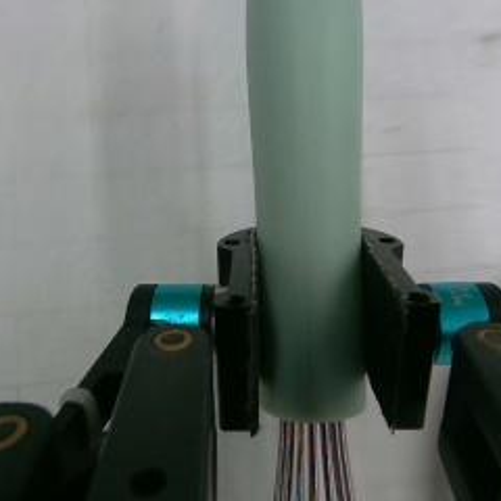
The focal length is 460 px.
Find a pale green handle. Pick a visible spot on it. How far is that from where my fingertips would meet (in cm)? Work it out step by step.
Where the fingertips would meet: at (294, 276), depth ≈ 11.2 cm
Pale green handle: at (303, 32), depth ≈ 8.4 cm
Forward = object depth - fingertip depth = 8.4 - 11.2 = -2.8 cm
Right of the fingertips ≈ 0.0 cm
Down from the fingertips ≈ -4.7 cm
Distance = sqrt(forward^2 + right^2 + down^2) = sqrt((-2.8)^2 + 0.0^2 + (-4.7)^2) = 5.5 cm
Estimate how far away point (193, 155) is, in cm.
14.3
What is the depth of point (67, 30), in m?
0.147
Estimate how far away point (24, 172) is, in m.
0.137
